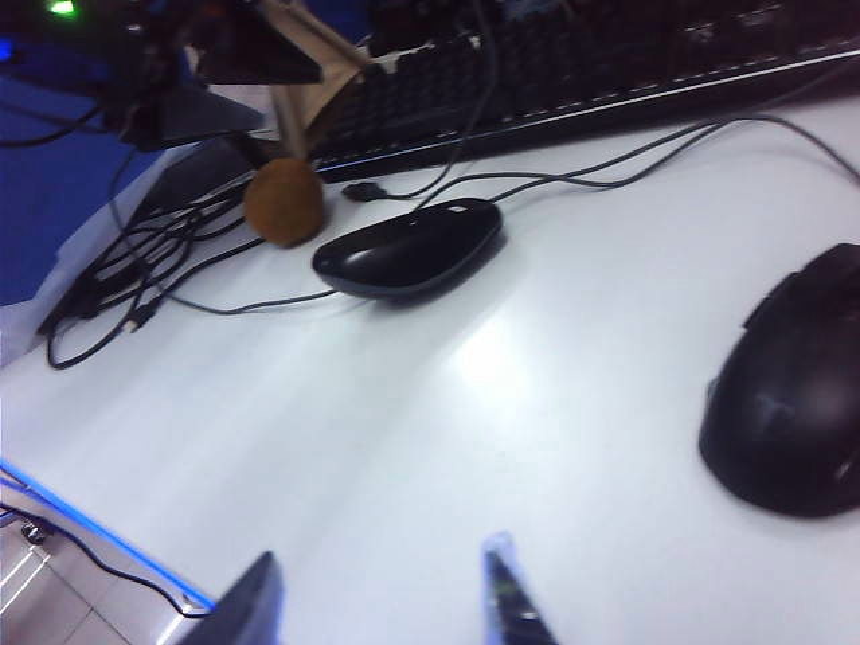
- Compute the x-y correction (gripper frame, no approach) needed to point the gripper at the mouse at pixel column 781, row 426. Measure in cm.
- Right 11.2 cm, down 4.4 cm
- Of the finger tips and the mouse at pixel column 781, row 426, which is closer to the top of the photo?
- The mouse at pixel column 781, row 426
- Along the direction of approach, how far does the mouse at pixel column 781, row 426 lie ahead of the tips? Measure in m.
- 0.083 m
